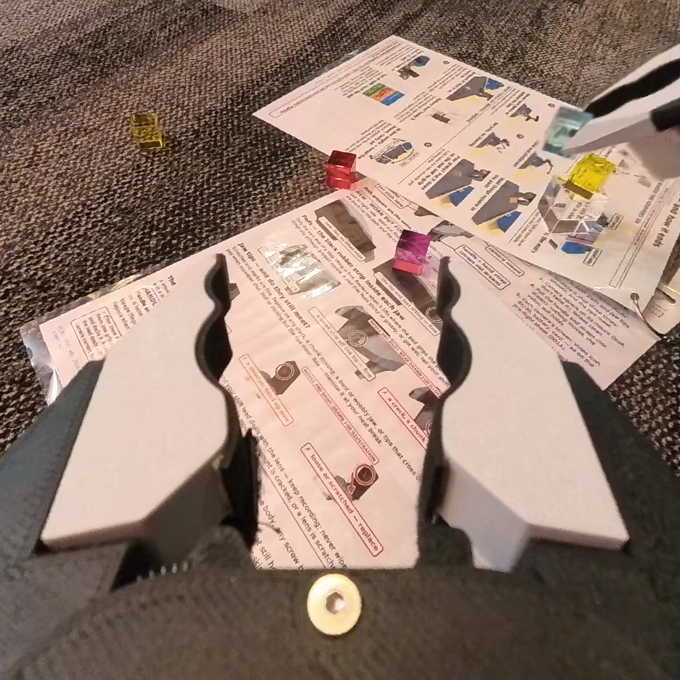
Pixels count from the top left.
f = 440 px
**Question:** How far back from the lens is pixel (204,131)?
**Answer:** Approximately 45.9 cm.

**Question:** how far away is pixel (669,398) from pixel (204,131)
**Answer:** Approximately 48.9 cm.

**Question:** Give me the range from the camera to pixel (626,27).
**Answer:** Approximately 65.0 cm.

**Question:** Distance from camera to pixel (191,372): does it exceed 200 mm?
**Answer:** No.

